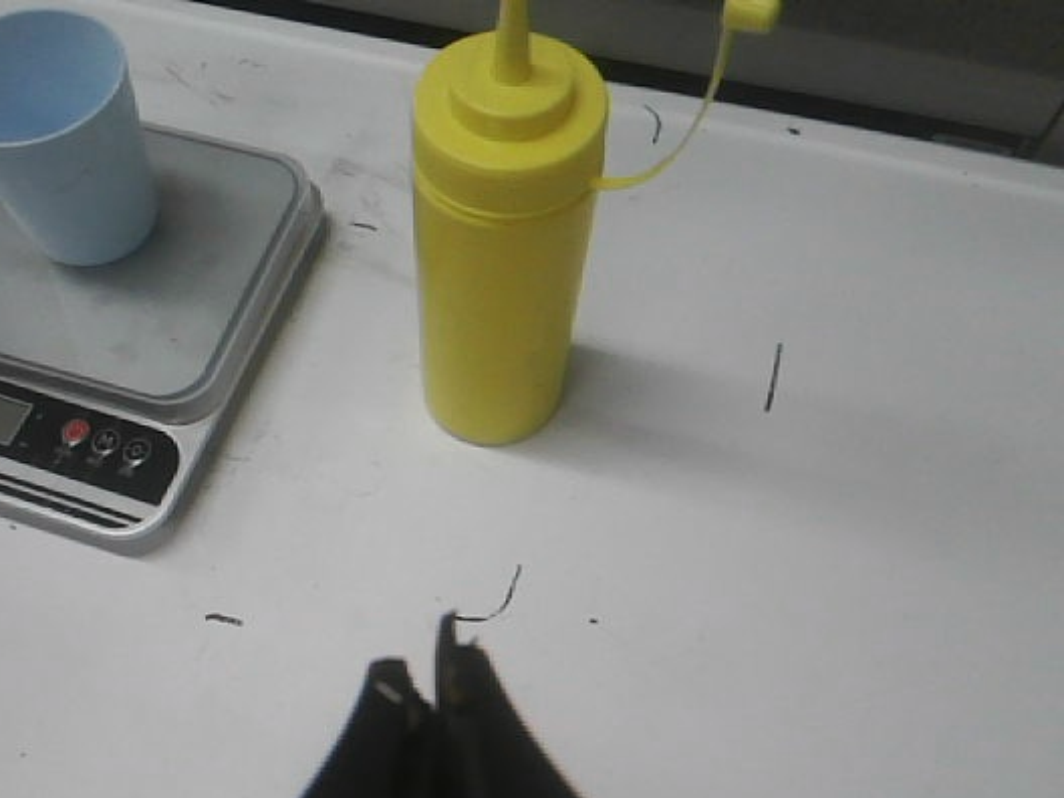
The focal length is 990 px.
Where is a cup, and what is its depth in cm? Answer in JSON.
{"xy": [31, 91], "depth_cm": 41.3}
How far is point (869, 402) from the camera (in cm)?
43.9
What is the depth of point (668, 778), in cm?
36.4
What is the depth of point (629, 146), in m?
0.517
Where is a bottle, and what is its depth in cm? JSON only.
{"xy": [510, 101], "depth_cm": 28.8}
